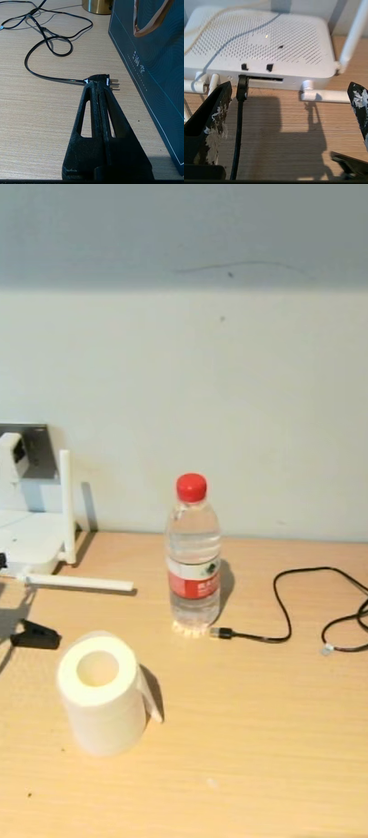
is pixel (143, 39) more distant from the lens than pixel (170, 105)
Format: JSON

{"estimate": true}

Find the depth of pixel (16, 134). In mm, please. Format: JSON

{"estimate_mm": 223}

Distance, pixel (128, 28) to pixel (16, 134) (mm)? Format: JSON

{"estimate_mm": 247}

Could you estimate how far pixel (82, 40) is from the camera (mm)? Format: JSON

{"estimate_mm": 368}

Where along the depth axis is pixel (128, 28), counting from the camera (mm)? Format: JSON

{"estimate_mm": 286}

Camera-to-pixel (154, 140) range (mm)? Format: JSON

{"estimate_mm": 234}

Does the gap between the lens and pixel (154, 20) exceed 200 mm? Format: JSON

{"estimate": false}

